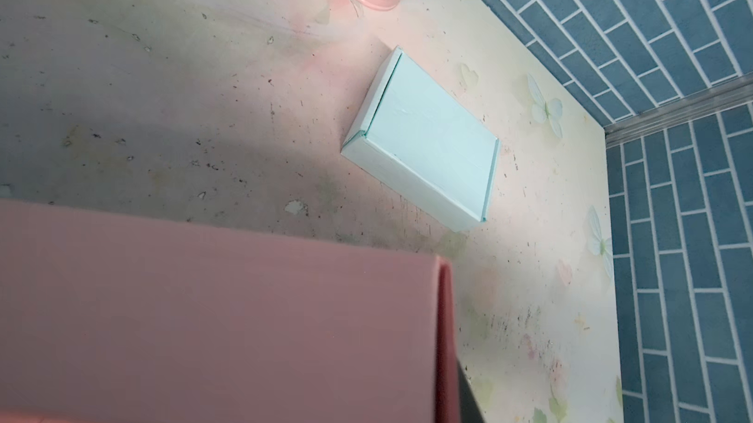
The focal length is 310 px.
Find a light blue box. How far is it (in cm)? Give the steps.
Position in the image: (415, 139)
Endpoints: (365, 97), (492, 184)
Apparent span = sqrt((492 - 365)^2 + (184 - 97)^2) = 154 px
Physical span ≈ 15.7 cm
Depth = focal length * physical span / apparent span = 310 * 15.7 / 154 = 31.6 cm
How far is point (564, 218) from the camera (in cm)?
49.8
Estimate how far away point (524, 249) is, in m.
0.415
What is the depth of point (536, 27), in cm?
56.2
